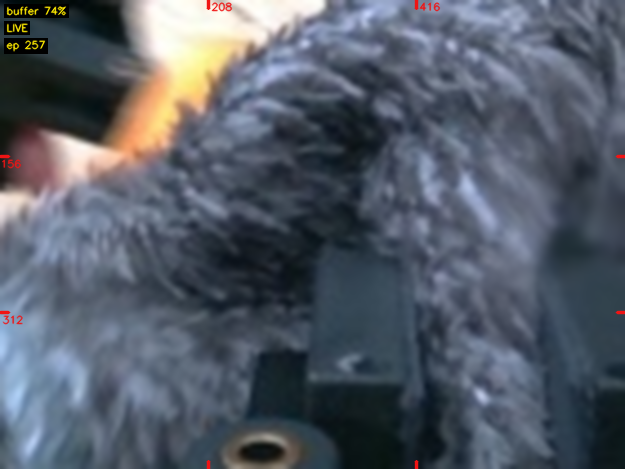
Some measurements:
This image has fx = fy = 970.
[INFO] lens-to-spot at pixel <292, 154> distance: 3.7in
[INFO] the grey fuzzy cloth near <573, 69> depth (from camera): 3.6in
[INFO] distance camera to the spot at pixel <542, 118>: 3.6in
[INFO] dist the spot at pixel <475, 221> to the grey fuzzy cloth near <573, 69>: 0.7in
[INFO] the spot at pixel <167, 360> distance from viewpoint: 3.6in
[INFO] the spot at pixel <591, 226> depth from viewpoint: 3.8in
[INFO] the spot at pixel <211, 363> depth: 3.6in
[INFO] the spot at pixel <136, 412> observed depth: 3.5in
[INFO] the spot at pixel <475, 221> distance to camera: 3.5in
